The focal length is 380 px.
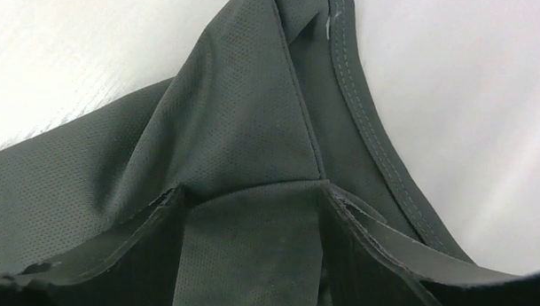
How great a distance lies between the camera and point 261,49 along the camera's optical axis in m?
0.141

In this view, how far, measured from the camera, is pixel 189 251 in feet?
0.487

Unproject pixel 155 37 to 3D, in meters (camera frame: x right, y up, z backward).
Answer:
(-0.049, 0.049, -0.160)

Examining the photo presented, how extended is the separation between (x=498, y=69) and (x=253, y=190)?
12.6cm

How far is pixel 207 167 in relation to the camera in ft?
0.461

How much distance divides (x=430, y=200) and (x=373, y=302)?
106 millimetres

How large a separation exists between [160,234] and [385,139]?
0.097m

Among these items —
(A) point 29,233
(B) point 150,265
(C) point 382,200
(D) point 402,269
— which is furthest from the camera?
(C) point 382,200

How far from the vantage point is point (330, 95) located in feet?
0.515

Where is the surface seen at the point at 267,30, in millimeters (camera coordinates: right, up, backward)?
(-1, 45, -142)

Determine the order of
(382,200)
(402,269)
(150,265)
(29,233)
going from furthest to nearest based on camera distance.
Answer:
1. (382,200)
2. (29,233)
3. (150,265)
4. (402,269)

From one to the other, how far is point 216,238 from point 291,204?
0.032 metres

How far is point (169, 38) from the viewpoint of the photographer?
161 mm

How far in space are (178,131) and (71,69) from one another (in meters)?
0.058

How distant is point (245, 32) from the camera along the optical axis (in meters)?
0.140

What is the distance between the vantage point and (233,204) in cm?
14.7

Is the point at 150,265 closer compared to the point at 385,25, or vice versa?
the point at 150,265

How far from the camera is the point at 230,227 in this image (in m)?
0.149

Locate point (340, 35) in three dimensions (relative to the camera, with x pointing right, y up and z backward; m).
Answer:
(0.028, 0.047, -0.155)

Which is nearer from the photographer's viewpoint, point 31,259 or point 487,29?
point 31,259

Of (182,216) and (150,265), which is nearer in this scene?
(150,265)

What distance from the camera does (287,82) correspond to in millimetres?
144

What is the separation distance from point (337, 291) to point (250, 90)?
0.075 meters
